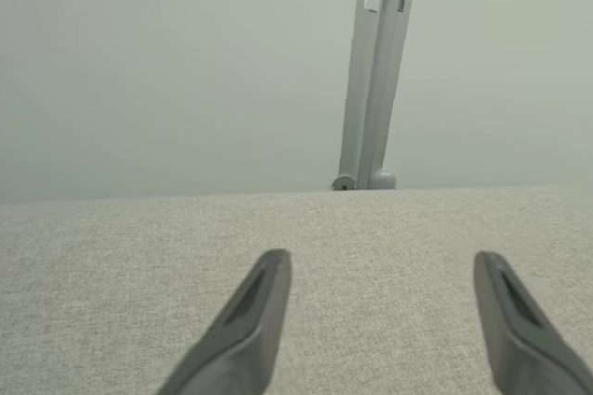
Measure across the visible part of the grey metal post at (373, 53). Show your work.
Real size ≈ 7.3 cm
Edges: (350, 51), (402, 57)
Apparent size = √((402 - 350)² + (57 - 51)²) = 52 px
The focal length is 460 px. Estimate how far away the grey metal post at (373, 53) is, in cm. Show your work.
Depth = focal length × real size / apparent size = 460 × 7.3 / 52 = 64.6 cm
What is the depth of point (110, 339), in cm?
20.5
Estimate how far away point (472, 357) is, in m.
0.223
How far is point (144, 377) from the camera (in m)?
0.190
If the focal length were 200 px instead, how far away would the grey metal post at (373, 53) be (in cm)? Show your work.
Depth = focal length × real size / apparent size = 200 × 7.3 / 52 = 28.1 cm
